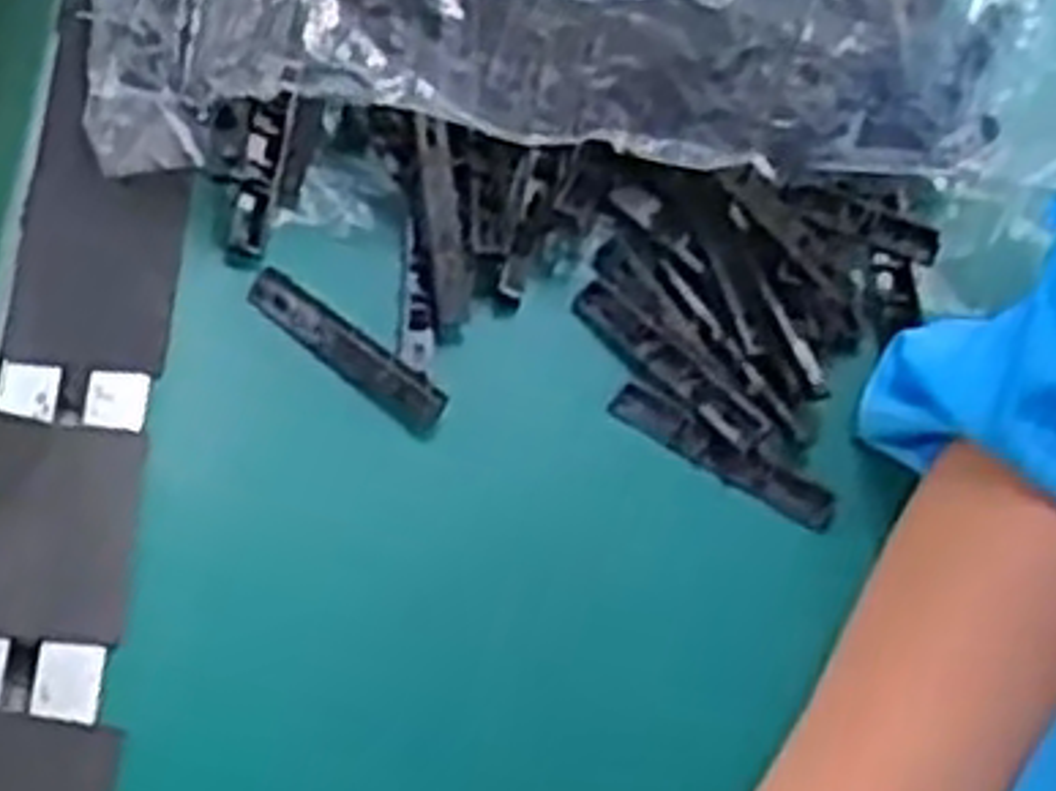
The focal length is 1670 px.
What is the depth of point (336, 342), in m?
0.46
